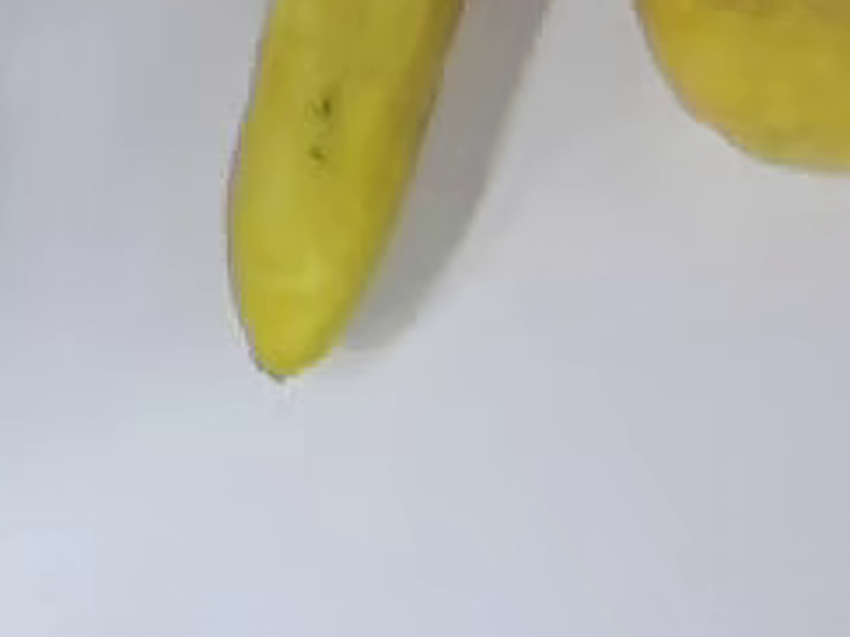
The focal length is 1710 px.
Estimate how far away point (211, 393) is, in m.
0.334
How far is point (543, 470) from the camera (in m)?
0.321
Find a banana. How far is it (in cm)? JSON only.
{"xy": [355, 33], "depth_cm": 28.4}
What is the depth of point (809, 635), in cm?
31.3
